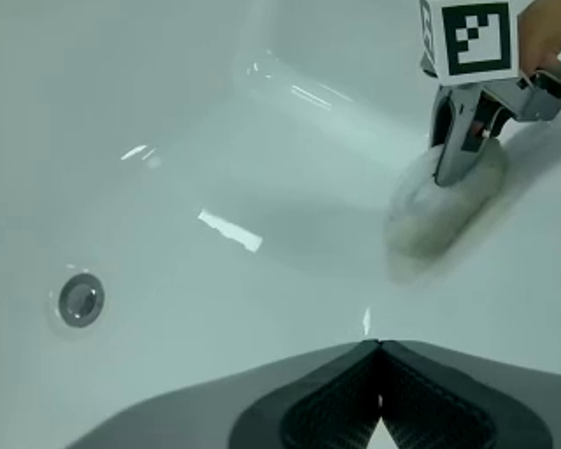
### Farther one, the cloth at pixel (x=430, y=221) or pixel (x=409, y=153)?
Depth comparison of the cloth at pixel (x=430, y=221) and pixel (x=409, y=153): the farther is pixel (x=409, y=153).

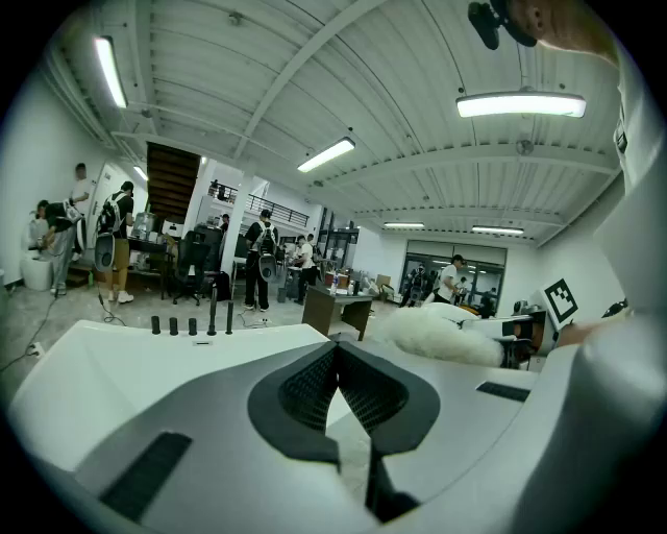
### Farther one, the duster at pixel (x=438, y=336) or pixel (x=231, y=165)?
Depth comparison of the duster at pixel (x=438, y=336) and pixel (x=231, y=165): the farther is pixel (x=231, y=165).

